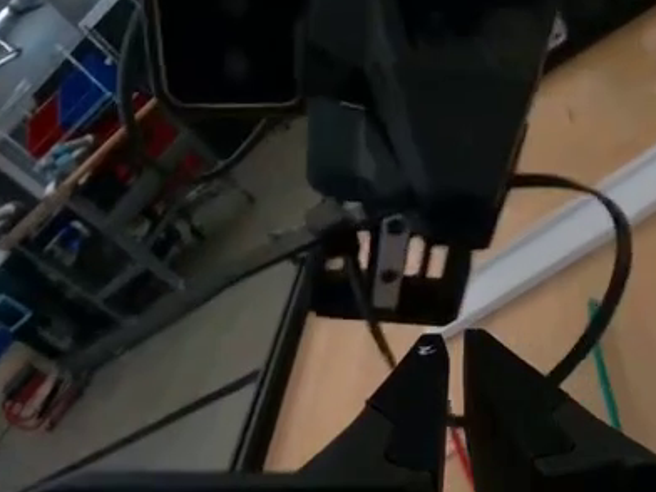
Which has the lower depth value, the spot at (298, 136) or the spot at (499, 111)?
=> The spot at (499, 111)
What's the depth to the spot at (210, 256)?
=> 3.67 m
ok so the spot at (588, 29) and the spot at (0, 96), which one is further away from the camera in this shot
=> The spot at (0, 96)
